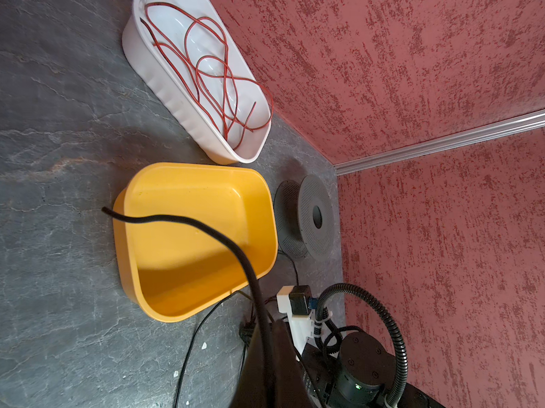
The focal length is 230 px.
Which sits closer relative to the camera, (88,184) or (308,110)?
(88,184)

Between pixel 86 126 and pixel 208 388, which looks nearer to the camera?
pixel 86 126

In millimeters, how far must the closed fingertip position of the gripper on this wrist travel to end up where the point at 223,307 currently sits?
313

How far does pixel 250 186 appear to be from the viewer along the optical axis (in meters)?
0.414

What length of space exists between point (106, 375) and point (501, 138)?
3.418 ft

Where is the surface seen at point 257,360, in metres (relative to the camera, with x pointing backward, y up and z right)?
(-0.072, -0.046, -0.005)

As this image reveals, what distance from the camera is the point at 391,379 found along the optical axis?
267 millimetres

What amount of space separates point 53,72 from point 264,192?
0.978 ft

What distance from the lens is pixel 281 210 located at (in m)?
0.560

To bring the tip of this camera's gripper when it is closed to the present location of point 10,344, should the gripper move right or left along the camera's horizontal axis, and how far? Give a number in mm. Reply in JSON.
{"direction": "left", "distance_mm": 219}

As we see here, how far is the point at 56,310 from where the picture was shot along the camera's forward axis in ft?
0.711

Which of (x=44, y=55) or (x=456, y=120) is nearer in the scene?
(x=44, y=55)

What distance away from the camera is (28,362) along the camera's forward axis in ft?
0.649

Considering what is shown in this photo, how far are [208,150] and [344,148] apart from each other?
1.955 feet

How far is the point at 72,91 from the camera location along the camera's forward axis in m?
0.250

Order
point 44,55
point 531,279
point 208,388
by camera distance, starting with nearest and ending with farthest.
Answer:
point 44,55 → point 208,388 → point 531,279

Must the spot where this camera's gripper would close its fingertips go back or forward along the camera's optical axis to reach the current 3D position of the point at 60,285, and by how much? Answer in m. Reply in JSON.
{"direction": "forward", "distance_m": 0.126}

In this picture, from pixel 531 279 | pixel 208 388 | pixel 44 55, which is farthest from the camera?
pixel 531 279

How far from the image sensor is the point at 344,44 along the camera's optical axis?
440 mm

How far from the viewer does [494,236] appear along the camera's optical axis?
66.7cm

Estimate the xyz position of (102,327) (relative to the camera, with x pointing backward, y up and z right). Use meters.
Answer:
(-0.243, -0.123, -0.182)

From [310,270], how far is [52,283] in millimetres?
539

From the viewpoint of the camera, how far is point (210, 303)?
280mm

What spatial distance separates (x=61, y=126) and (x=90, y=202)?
78 mm

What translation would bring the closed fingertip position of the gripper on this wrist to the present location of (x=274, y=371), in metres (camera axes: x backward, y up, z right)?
(0.027, 0.004, 0.003)

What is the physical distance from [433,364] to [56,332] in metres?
0.895

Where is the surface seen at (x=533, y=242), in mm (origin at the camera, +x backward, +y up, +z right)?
(-621, -97, 695)
